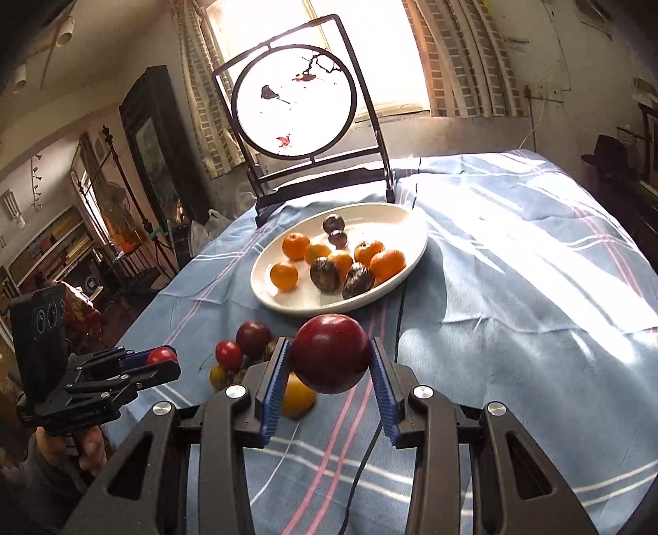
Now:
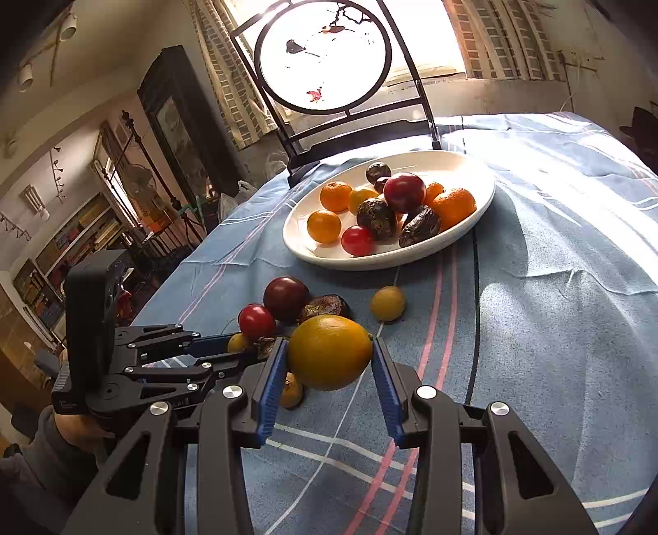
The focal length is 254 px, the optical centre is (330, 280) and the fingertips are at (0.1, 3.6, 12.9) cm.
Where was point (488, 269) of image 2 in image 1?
[410, 317]
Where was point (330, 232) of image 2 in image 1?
[289, 280]
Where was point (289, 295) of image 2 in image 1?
[255, 337]
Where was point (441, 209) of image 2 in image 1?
[376, 268]
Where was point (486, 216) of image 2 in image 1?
[417, 269]
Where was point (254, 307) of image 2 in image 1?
[227, 343]
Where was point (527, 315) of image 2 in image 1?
[435, 352]
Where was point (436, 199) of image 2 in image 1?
[373, 258]
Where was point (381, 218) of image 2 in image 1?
[327, 275]
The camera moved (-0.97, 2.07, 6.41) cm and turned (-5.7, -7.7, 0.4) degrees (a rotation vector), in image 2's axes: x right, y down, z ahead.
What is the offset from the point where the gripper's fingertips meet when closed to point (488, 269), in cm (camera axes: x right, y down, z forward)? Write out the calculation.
Same point in image 1: (410, 317)
Lens distortion: too large to triangulate
Depth by eye ≈ 16.7 cm
Right of the camera ≈ 12.1 cm
Down from the camera ≈ -0.8 cm
From the fingertips = (right, down, depth) − fingertips = (12.1, -0.8, 16.7) − (0.1, 3.6, 12.9) = (12.0, -4.4, 3.8) cm
Would the fingertips close on that exact spot? no
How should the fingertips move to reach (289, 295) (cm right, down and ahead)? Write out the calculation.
Same point in image 1: (255, 337)
Lens distortion: too large to triangulate
Depth by eye ≈ 20.7 cm
Right of the camera = (x − centre x) × depth ÷ focal length = (289 − 330) × 20.7 ÷ 254 = -3.3 cm
Down from the camera = (y − centre y) × depth ÷ focal length = (295 − 280) × 20.7 ÷ 254 = 1.2 cm
From the fingertips = (right, down, depth) − fingertips = (-3.3, 1.2, 20.7) − (0.1, 3.6, 12.9) = (-3.4, -2.4, 7.8) cm
Would the fingertips close on that exact spot? no
